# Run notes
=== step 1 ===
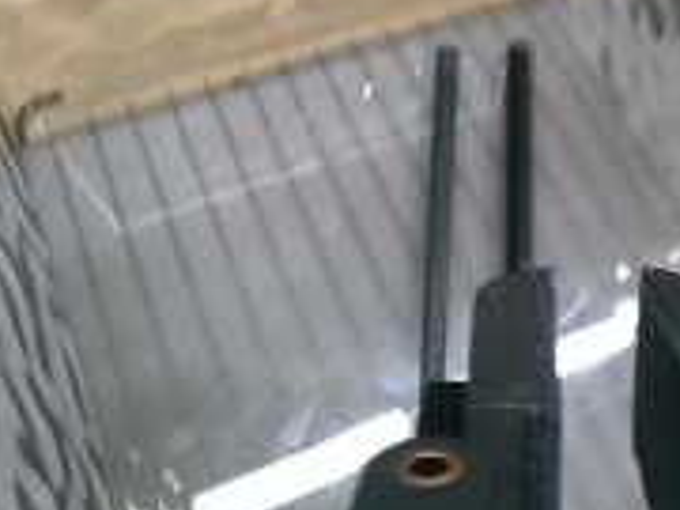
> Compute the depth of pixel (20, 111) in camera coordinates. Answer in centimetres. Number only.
23.3
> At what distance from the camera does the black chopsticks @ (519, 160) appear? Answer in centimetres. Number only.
21.2
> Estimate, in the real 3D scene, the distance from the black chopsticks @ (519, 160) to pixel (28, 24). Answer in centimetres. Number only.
12.3
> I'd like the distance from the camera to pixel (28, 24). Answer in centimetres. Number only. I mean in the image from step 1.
21.8
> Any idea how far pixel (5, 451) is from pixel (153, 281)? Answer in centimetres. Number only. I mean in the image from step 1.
7.6
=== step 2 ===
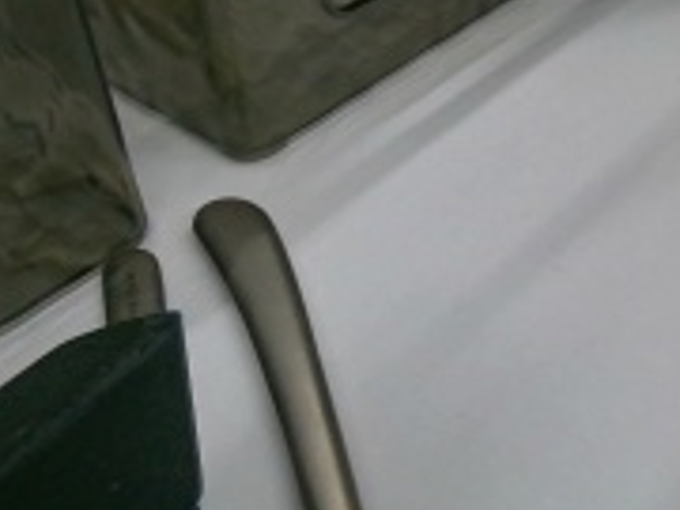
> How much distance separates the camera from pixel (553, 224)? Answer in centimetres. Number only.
21.8
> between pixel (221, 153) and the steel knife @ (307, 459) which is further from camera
pixel (221, 153)
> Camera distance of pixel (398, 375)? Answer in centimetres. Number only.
18.7
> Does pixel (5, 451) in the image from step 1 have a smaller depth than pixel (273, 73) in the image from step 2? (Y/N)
Y
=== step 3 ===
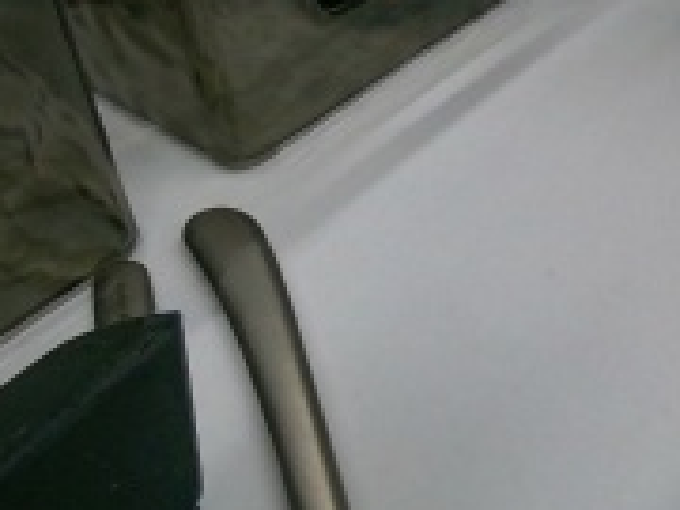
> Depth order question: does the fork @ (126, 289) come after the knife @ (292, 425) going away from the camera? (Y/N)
Y
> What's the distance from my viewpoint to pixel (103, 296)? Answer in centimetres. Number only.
21.0
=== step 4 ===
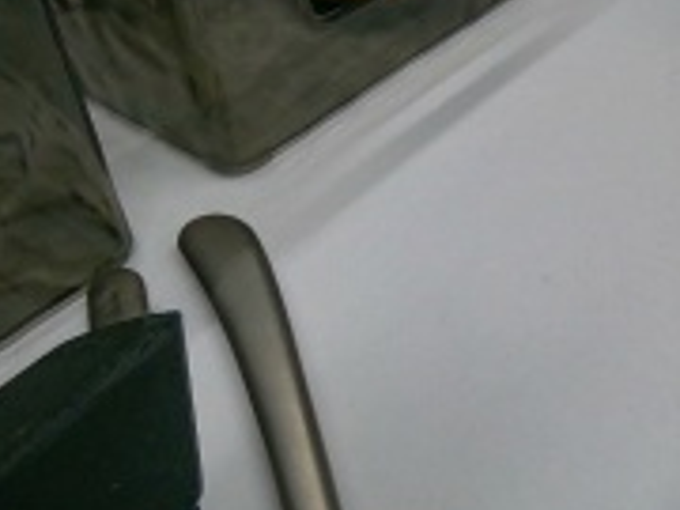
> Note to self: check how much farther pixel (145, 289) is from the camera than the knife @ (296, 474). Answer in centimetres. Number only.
4.5
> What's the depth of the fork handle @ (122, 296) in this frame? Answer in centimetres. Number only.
21.1
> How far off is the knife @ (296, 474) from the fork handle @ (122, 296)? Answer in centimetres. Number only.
6.8
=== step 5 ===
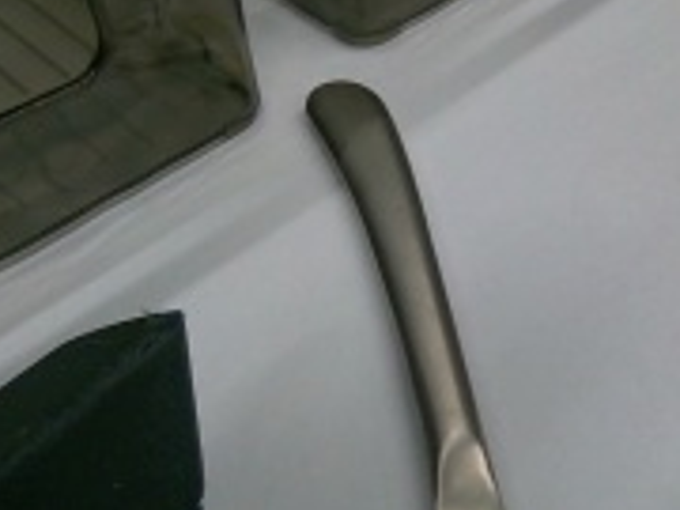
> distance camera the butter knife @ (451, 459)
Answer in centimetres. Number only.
14.7
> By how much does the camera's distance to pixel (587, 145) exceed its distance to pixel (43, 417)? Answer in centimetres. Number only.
12.3
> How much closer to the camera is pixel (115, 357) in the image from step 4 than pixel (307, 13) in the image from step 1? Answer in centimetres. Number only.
15.0
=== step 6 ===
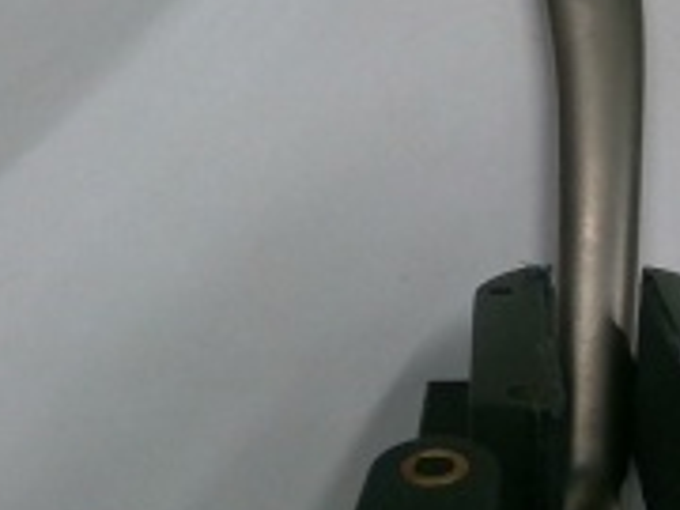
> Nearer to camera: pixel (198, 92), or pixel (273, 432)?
pixel (273, 432)
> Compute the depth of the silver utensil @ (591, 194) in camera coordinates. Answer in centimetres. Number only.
10.5
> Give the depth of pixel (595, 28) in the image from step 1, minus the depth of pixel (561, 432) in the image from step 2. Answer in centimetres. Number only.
4.8
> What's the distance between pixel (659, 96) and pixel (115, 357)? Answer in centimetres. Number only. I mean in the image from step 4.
22.1
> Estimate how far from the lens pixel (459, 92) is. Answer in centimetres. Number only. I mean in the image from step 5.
21.4
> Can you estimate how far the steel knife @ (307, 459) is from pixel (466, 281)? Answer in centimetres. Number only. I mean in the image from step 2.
6.3
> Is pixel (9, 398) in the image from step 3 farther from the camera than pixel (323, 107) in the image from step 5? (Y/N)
N
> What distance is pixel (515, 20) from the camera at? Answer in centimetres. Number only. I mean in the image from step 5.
23.3
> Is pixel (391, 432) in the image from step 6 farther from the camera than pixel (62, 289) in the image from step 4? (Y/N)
N
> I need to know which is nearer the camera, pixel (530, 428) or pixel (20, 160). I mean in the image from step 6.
pixel (530, 428)
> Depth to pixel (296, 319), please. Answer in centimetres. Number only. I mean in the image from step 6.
12.1
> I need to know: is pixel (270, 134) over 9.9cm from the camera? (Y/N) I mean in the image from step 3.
Y
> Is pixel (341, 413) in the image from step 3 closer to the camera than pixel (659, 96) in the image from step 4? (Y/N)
Y
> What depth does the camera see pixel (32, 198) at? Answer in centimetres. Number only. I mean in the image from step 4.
19.5
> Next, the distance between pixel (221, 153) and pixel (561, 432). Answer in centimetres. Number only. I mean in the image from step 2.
13.0
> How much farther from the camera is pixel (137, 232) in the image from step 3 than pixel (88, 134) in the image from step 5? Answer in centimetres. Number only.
4.6
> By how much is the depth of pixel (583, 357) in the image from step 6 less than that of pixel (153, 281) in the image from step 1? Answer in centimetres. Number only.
11.6
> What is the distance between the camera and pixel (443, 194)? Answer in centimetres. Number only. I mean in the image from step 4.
23.1
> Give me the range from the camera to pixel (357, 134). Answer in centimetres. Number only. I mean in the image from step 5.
20.0
